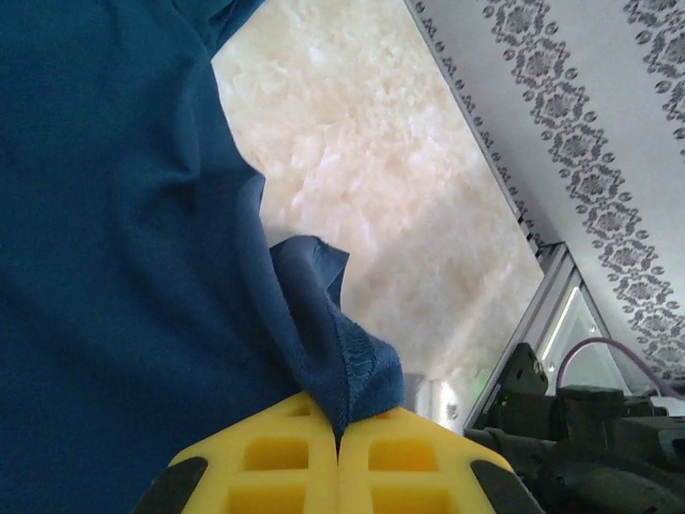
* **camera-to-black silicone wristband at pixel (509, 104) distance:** not in this picture
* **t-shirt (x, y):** (107, 214)
